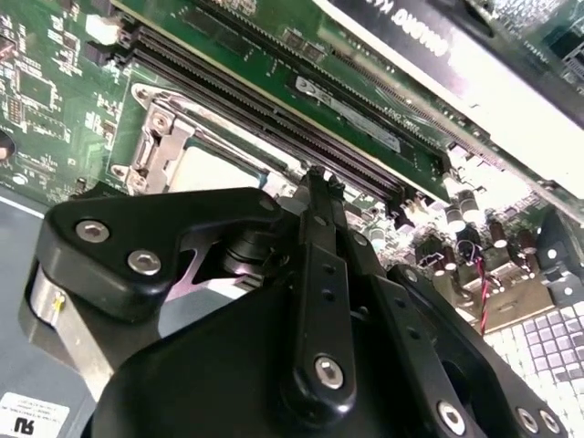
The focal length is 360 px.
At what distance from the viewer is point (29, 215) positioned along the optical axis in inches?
8.80

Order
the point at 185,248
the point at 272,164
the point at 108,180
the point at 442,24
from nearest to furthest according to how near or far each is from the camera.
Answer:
the point at 442,24
the point at 185,248
the point at 272,164
the point at 108,180

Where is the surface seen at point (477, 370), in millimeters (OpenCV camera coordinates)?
(46, 37, 88)

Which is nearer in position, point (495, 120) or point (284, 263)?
point (495, 120)

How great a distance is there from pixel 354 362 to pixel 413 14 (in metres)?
0.063

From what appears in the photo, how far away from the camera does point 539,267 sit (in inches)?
7.22

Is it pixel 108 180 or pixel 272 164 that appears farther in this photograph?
pixel 108 180

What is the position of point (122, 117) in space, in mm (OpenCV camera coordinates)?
(-80, -48, 171)

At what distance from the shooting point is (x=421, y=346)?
7.8cm

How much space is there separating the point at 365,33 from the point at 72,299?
0.244ft

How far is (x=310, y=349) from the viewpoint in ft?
0.212

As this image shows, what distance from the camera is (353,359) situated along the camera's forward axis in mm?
67

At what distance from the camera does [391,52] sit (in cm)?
6.6

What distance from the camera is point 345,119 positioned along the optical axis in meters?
0.131

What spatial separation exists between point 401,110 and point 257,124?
61mm

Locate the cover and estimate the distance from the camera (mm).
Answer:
(160, 137), 174 mm

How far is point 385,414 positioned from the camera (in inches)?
2.65

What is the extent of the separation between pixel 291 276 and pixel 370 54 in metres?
0.053
